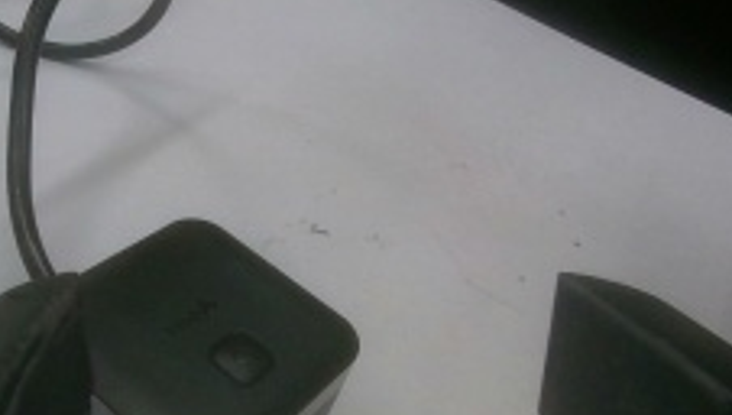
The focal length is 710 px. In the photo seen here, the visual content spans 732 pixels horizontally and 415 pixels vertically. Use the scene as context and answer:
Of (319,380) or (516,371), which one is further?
(516,371)

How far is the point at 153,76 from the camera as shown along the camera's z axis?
1.092ft

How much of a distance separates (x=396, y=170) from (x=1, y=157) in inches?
6.79

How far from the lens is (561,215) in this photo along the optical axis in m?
0.350

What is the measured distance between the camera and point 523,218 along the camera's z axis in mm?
338

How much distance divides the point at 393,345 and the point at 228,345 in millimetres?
107

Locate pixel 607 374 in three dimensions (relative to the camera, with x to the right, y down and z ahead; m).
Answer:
(0.030, 0.021, 0.092)

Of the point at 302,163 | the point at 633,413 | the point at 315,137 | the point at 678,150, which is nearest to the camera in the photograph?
the point at 633,413

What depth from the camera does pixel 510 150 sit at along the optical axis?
0.384 m

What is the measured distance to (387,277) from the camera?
0.903 ft

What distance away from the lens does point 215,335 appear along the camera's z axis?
152 millimetres

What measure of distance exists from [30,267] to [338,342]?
0.309 ft

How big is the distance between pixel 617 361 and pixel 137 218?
7.93 inches

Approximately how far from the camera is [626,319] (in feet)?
0.296

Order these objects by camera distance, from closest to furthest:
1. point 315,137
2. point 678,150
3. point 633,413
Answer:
point 633,413
point 315,137
point 678,150

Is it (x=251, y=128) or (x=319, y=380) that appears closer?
(x=319, y=380)

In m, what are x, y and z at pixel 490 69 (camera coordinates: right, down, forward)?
(0.073, -0.082, 0.454)

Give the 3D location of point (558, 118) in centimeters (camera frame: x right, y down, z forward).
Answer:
(10.6, -4.9, 42.9)

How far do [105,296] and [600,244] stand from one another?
0.251 m

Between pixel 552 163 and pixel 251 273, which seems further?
pixel 552 163

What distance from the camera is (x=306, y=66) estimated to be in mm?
387

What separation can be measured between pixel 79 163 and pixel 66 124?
0.026 meters

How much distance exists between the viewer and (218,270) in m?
0.168
